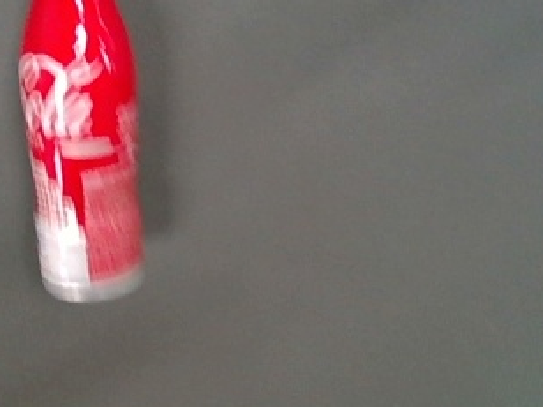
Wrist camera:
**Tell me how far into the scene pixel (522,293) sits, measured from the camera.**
453 mm

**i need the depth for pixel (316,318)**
415 mm

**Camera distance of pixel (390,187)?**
395 mm

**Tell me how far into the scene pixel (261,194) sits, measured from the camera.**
373 mm

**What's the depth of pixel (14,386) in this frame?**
373 mm

